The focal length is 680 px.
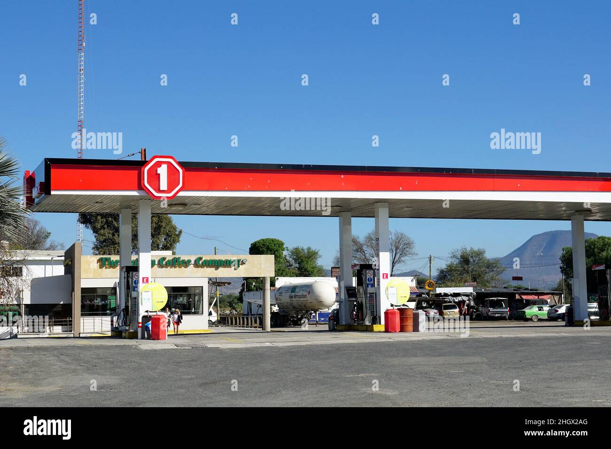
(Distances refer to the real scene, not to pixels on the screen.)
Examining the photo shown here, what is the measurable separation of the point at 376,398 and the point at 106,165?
17394mm

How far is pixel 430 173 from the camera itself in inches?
1102

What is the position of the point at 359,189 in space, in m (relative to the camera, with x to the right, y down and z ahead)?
(2.20, -1.44, 27.42)

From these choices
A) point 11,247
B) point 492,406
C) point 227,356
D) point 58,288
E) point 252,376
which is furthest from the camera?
point 58,288

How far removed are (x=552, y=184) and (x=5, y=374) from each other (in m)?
23.1

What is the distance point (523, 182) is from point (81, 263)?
27611mm

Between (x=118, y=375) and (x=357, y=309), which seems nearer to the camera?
(x=118, y=375)

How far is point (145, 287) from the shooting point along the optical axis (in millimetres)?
25781

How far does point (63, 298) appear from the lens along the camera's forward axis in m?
43.0

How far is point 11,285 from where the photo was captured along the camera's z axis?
30.7m

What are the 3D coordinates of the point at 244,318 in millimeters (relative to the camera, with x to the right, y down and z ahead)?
(-5257, 8076, 57906)

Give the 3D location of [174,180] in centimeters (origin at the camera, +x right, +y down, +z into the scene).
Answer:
(-490, -166, 2531)

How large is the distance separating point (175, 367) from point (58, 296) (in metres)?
29.7

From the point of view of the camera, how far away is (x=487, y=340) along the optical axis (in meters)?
23.0

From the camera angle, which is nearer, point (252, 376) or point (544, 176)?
point (252, 376)

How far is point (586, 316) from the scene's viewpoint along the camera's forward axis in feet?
113

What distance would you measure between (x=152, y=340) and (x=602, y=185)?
20.4 metres

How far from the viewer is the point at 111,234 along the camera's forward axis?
231 feet

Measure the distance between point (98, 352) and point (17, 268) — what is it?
59.2 ft

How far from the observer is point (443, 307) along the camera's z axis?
5456 centimetres

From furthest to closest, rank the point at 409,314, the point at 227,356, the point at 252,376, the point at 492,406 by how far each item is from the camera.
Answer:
the point at 409,314
the point at 227,356
the point at 252,376
the point at 492,406

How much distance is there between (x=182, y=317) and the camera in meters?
45.9

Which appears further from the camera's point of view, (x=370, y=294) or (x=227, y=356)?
(x=370, y=294)
